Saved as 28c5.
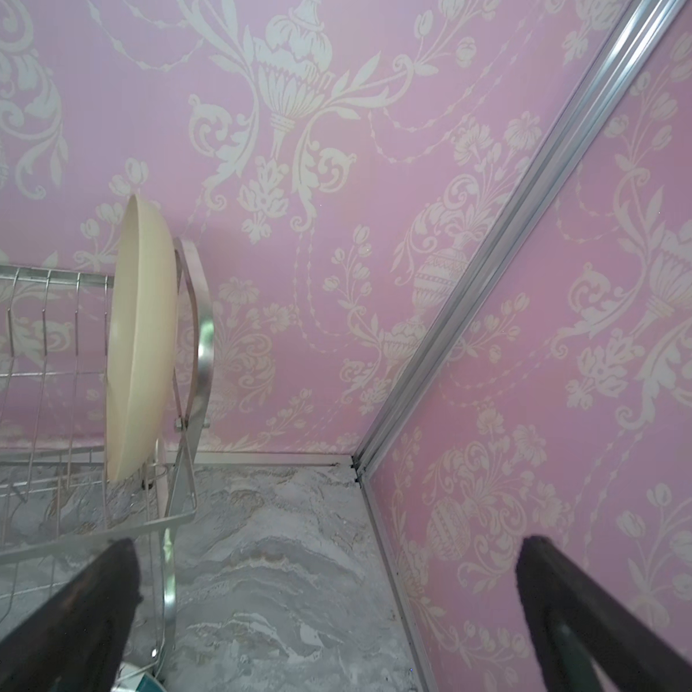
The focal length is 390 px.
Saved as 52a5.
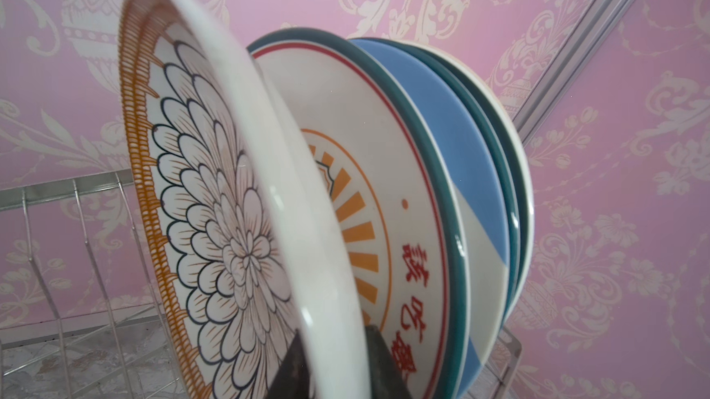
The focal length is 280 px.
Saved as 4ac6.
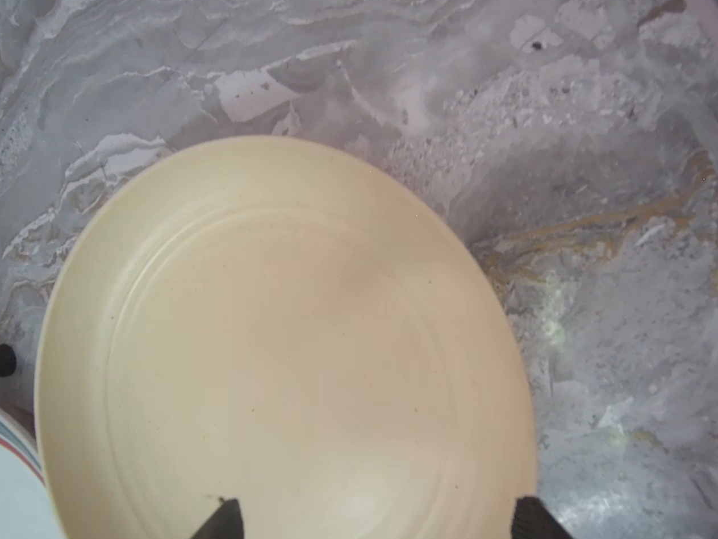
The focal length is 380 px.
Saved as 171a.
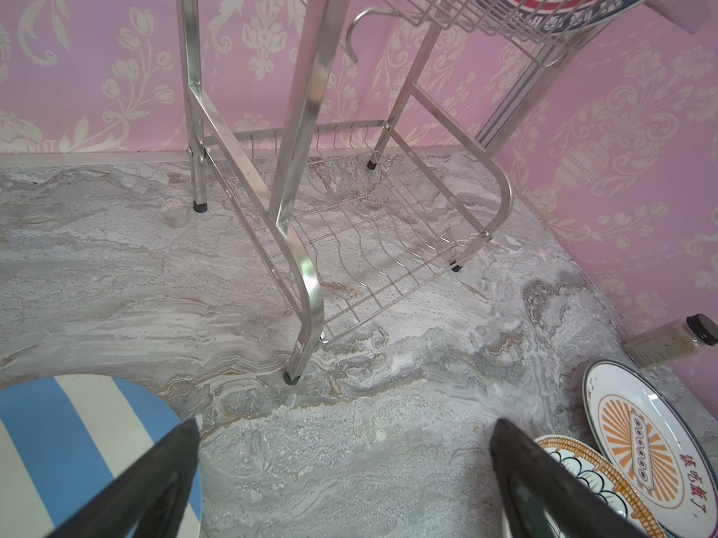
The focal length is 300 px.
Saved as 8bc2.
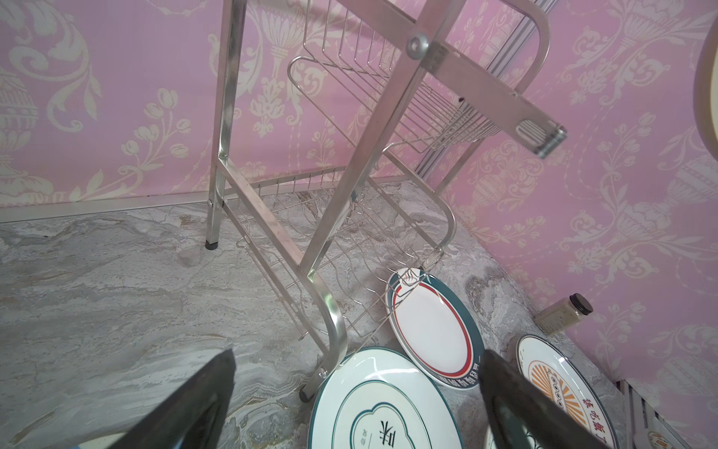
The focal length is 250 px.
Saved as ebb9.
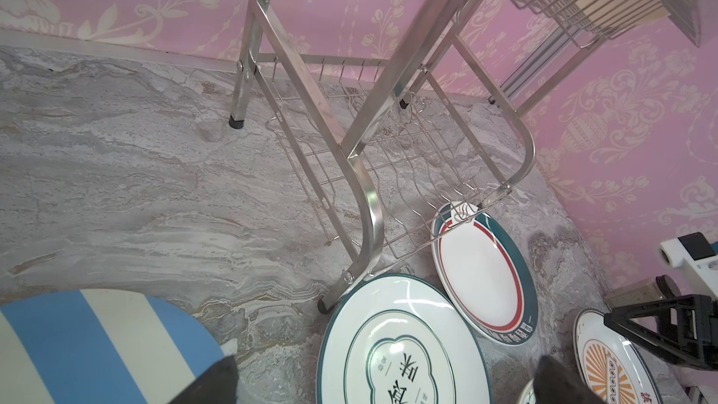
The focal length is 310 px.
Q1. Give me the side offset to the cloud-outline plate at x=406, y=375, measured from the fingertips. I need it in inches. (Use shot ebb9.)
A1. Around 1.0 inches to the right.

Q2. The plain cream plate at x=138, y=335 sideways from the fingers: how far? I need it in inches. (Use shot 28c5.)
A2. It's 3.9 inches to the left.

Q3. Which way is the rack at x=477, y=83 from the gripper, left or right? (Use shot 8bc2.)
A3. From what I can see, right.

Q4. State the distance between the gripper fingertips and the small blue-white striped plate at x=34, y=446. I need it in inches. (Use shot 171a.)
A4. Approximately 10.4 inches.

